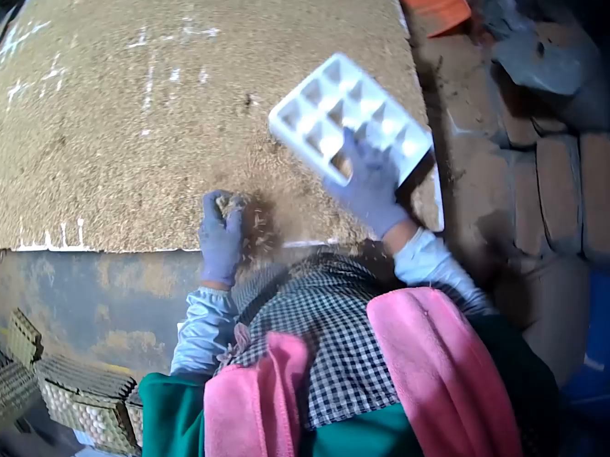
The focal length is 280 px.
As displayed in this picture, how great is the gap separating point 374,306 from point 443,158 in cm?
150.9

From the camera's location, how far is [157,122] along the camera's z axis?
1.613ft

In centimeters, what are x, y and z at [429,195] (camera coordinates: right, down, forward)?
(27.4, -6.9, 57.6)

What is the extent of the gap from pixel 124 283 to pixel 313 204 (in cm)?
130.4

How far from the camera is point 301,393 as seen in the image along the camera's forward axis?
0.740 ft

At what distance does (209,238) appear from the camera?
16.24 inches

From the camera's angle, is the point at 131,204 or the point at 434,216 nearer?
the point at 131,204

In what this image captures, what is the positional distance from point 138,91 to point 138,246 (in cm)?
34.0

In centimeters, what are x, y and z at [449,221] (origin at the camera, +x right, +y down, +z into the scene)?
(85.2, -3.1, 149.7)

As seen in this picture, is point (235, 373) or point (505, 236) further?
point (505, 236)

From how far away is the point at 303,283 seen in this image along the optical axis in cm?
52.2

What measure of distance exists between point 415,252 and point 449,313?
5.74 inches

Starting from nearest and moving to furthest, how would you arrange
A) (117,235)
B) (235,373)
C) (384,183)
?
(235,373), (384,183), (117,235)

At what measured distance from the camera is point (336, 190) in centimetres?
44.5

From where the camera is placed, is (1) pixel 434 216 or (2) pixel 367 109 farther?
(1) pixel 434 216

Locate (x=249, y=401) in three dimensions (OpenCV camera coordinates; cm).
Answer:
(-4.2, 13.9, 19.1)

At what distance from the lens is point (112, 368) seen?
121.7cm

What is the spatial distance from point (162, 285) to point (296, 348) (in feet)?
4.419

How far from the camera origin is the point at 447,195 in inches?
59.66

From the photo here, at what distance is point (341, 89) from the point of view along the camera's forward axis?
1.572 feet

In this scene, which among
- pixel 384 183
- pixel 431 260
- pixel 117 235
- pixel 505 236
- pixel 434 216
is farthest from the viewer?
pixel 505 236

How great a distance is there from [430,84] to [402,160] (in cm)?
124.8

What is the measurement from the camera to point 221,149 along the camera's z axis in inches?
19.85
